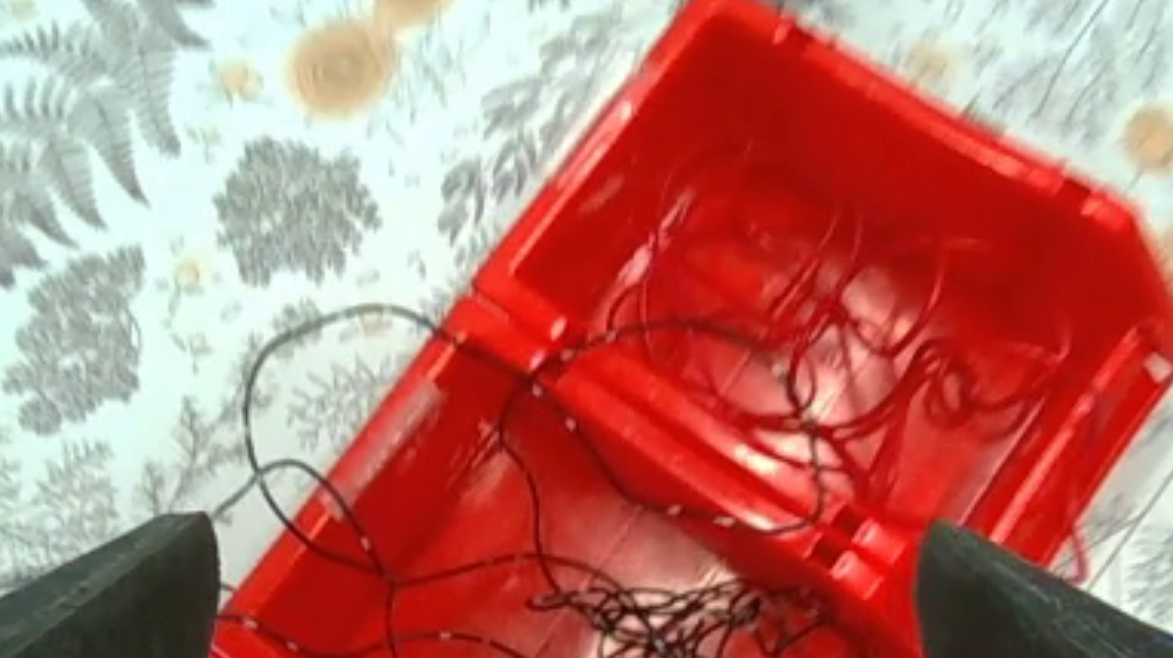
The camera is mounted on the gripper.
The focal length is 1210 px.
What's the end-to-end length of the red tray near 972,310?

Best guess, 180mm.

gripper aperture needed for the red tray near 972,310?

My estimate is 118mm.

